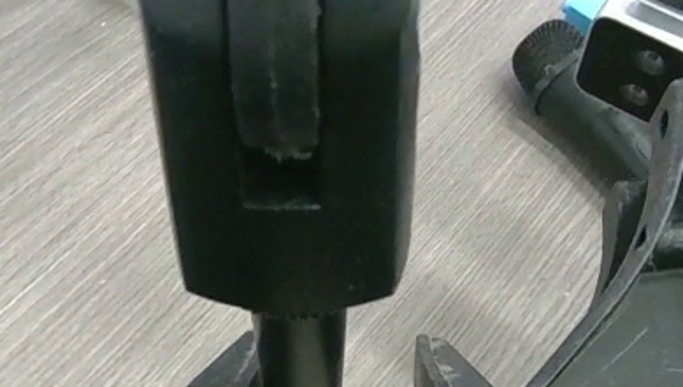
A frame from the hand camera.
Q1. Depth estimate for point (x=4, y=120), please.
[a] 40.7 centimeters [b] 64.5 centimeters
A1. [a] 40.7 centimeters

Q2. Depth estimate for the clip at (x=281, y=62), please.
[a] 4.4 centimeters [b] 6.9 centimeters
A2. [b] 6.9 centimeters

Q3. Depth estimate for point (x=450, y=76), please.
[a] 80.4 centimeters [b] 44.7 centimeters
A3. [b] 44.7 centimeters

